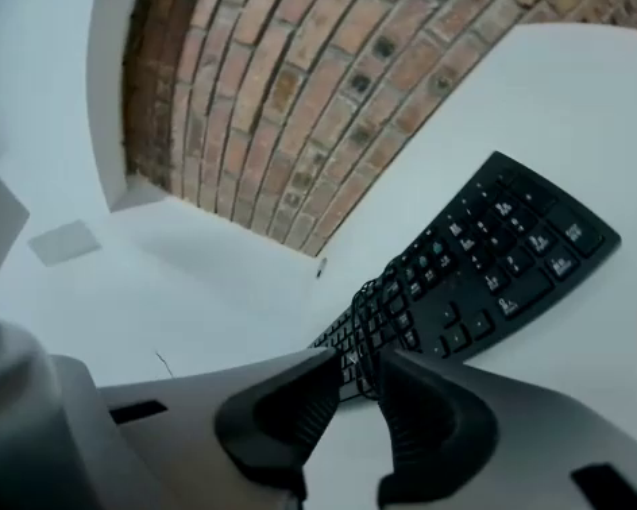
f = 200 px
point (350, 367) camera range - 0.217 m
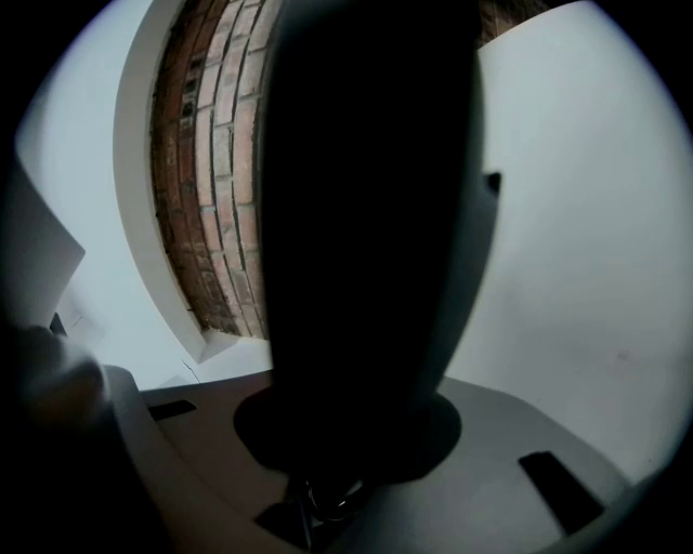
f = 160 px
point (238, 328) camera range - 0.498 m
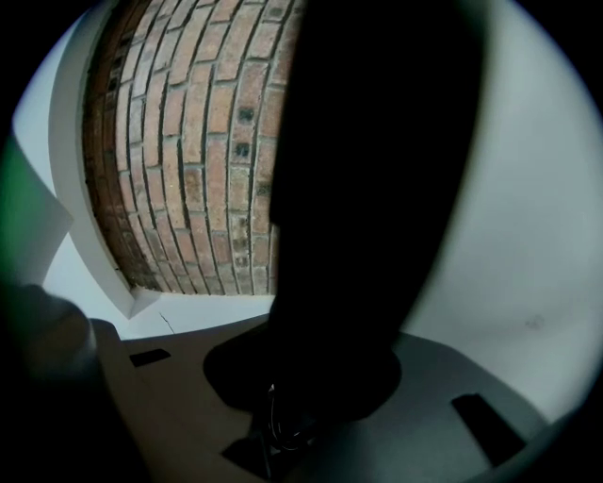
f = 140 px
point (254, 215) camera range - 0.345 m
